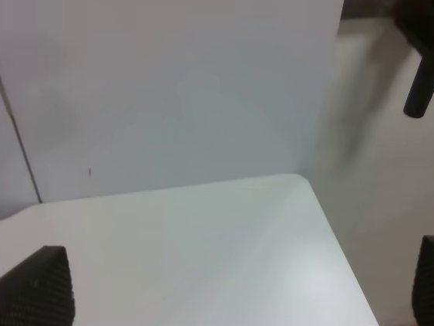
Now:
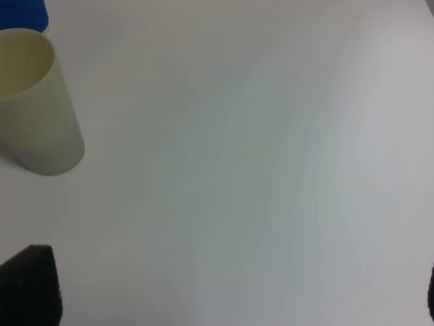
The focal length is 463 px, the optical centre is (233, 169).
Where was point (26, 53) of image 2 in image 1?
out of view
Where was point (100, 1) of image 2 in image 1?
[22, 253]
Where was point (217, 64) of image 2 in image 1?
[139, 322]
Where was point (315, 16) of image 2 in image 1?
[232, 253]
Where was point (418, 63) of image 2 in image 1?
[328, 304]
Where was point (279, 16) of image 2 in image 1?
[199, 256]
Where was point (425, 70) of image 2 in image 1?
[335, 312]
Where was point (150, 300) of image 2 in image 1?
out of view
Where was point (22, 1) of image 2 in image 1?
out of view
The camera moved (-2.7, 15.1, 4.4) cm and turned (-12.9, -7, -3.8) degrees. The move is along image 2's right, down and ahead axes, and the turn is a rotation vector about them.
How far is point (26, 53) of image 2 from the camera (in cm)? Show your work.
Same point in image 1: out of view, so can't triangulate
Estimated depth ~ 35.9 cm
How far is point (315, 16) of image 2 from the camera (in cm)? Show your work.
Same point in image 1: (232, 253)
Lens distortion: small
With the camera's turn undone = (232, 253) rotated by (12.9, 7, 3.8) degrees = (287, 150)
Shift in y = 150 - 16 = 134 px
Pixels from centre = 150 - 169 = -19 px
Depth = (focal length * move down - pixels from centre * move ahead) / shift = (463 * 15.1 - (-19) * 4.4) / 134 = (6991.3 - (-83.6)) / 134 = 7074.9 / 134 = 52.8 cm
